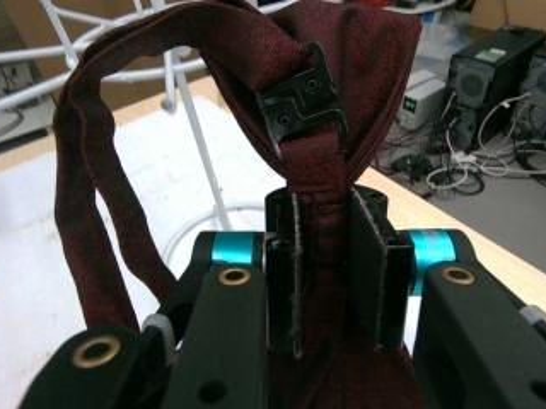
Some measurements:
How far from the camera would you say the black clasp at (302, 104) is?
A: 9 cm
B: 17 cm
A
is the cloth at (325, 171) nearer to camera compared to the spot at pixel (183, 123)
A: Yes
B: No
A
Compute the depth of the spot at pixel (432, 113) in camera coordinates.
A: 319 cm
B: 156 cm
B
What's the distance to the spot at pixel (352, 70) from the camera position?
A: 10 cm
B: 7 cm
A
Compute the norm of the vector from the black clasp at (302, 104) to the cloth at (325, 171). A rough figure will do.
2 cm
